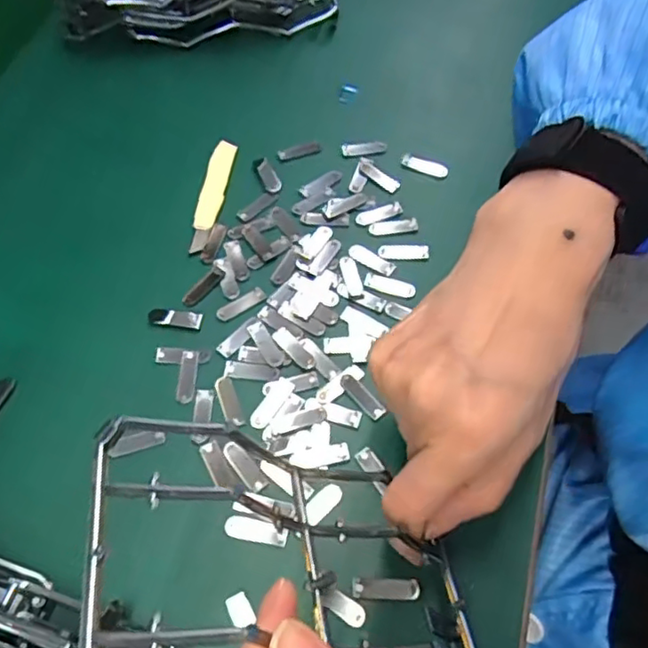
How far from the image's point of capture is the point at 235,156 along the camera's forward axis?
0.385 meters

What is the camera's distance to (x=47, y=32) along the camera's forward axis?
0.434 meters

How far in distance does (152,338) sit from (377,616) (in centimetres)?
17.4

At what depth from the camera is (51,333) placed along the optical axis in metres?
0.325

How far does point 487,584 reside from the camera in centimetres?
26.2

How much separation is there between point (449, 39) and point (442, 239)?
0.583 ft

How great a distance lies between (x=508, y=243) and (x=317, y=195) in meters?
0.154

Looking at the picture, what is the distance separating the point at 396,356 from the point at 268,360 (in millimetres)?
96

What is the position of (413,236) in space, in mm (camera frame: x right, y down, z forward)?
(51, -50, 353)

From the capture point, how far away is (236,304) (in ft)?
1.088

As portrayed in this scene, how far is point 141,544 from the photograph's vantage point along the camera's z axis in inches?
10.42

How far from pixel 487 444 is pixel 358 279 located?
147mm

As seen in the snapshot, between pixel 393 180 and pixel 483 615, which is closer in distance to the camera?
pixel 483 615

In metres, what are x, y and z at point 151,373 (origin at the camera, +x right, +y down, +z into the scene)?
(-0.088, 0.026, 0.314)

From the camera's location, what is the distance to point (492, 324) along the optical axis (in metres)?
0.225

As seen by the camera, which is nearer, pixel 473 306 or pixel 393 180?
pixel 473 306

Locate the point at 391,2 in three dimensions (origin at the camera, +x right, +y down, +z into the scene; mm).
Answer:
(49, -232, 457)

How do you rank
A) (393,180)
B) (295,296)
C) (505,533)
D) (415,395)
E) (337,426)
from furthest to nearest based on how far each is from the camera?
(393,180) → (295,296) → (337,426) → (505,533) → (415,395)

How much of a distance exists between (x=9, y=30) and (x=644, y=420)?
31.58 inches

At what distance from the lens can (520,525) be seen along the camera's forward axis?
26.6 centimetres

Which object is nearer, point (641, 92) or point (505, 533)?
point (641, 92)

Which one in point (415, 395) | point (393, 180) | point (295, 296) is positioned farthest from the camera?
point (393, 180)

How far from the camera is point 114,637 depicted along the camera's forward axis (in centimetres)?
13.9
